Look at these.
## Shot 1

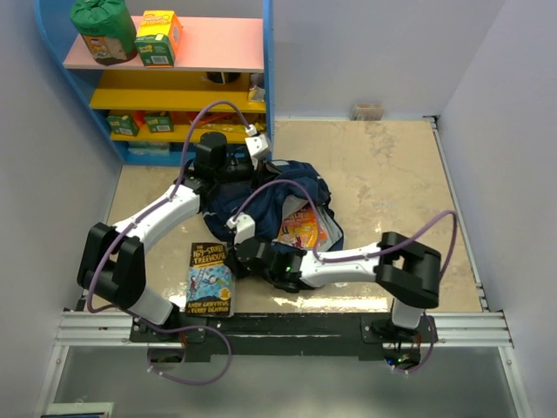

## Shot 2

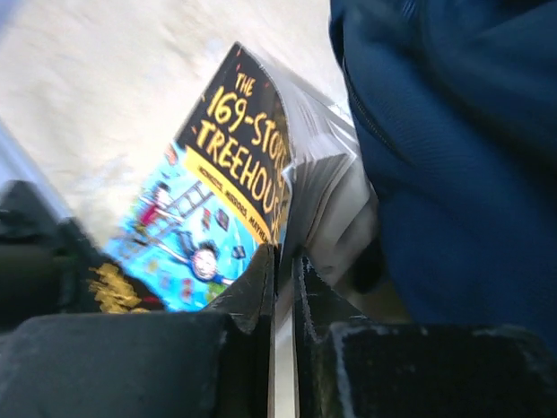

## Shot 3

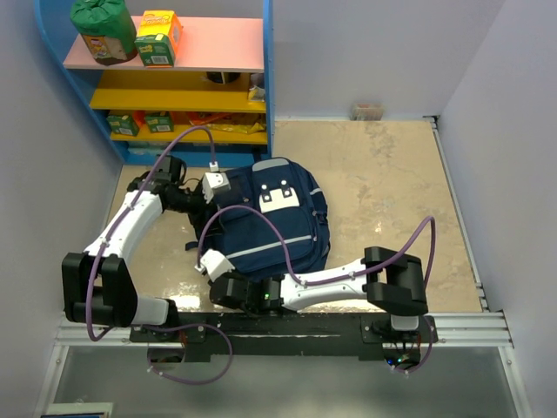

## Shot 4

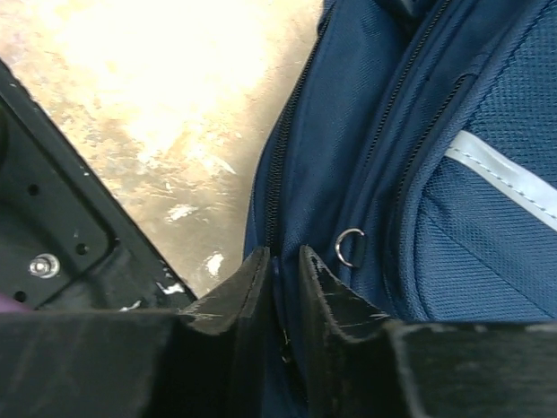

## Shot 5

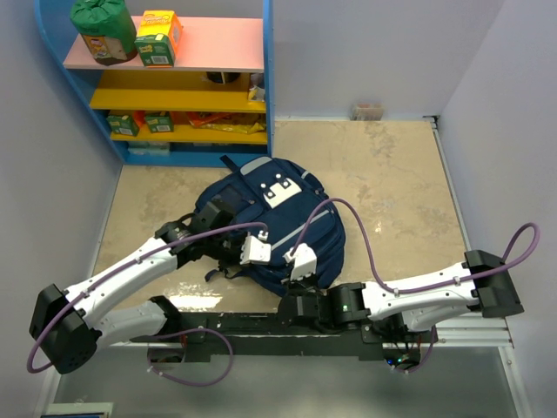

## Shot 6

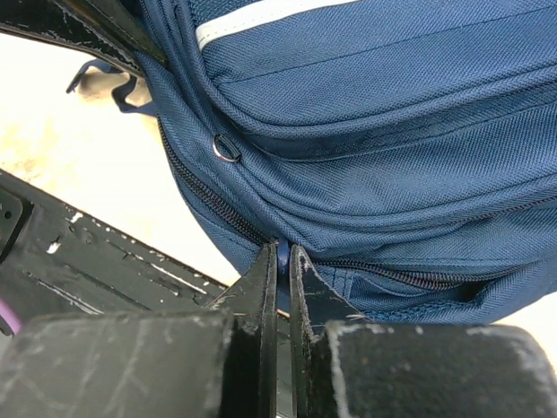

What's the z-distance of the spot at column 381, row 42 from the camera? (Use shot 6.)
12.6cm
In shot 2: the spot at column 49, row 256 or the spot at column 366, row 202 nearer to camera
The spot at column 366, row 202
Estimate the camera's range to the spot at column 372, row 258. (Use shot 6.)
15.6cm
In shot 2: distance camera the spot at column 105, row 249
27.8cm
